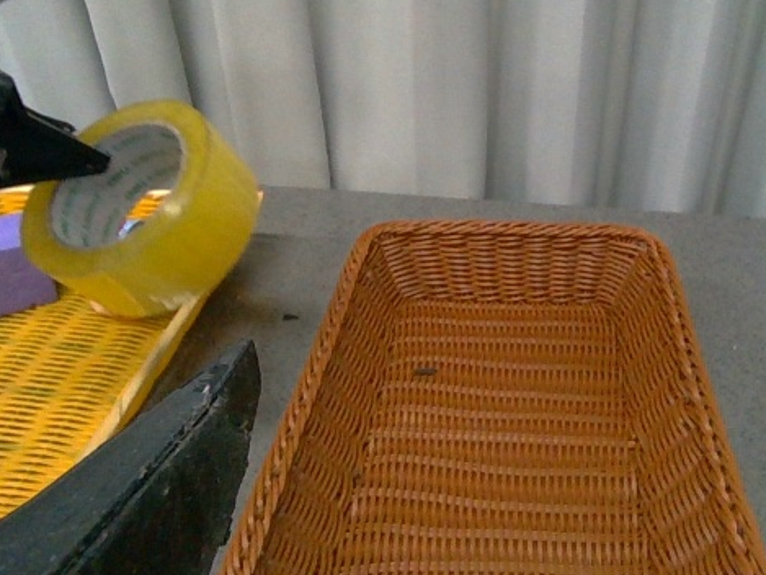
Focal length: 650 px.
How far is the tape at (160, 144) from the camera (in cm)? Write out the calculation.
Physical size ≈ 13.4 cm
Edges: (78, 291), (216, 132)
Size in pixels = √((216 − 78)² + (291 − 132)²) = 211 px
Distance = focal length × physical size / size in pixels = 650 × 13.4 / 211 = 41.3 cm
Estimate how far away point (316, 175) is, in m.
0.72
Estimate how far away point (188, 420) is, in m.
0.08
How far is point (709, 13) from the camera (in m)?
0.59
